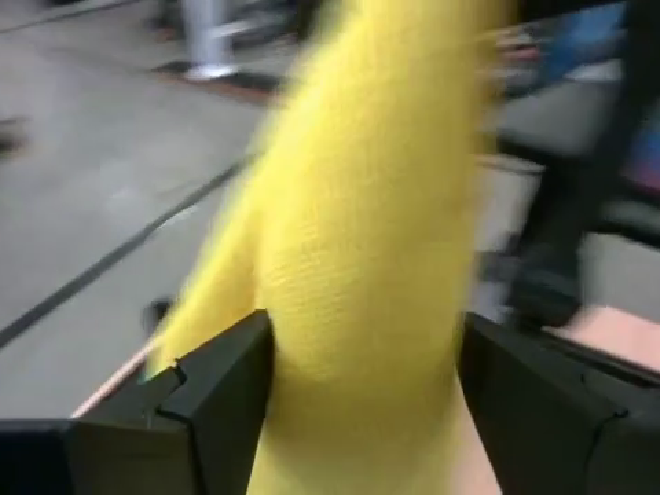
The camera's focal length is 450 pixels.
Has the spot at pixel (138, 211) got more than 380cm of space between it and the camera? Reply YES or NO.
NO
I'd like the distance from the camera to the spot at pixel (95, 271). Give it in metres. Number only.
1.86
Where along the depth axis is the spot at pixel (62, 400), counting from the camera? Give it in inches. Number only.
56
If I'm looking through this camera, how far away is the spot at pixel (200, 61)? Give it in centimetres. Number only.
348
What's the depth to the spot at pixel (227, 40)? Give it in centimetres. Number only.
375
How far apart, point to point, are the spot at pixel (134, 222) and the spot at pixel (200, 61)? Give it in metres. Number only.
1.92
